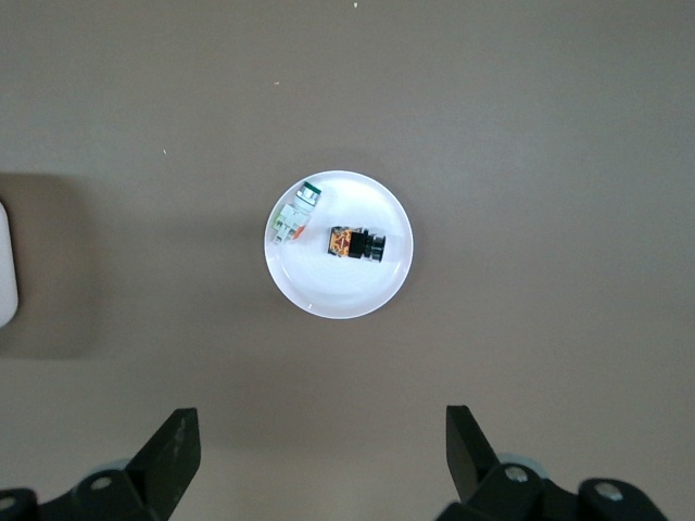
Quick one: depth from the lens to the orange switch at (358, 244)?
50.3 cm
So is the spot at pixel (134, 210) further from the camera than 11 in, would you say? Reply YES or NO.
YES
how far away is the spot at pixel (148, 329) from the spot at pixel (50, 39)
38.5 cm
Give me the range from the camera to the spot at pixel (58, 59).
52.1 cm
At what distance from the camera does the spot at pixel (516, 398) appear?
55.0 cm
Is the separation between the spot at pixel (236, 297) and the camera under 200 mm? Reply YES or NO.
NO
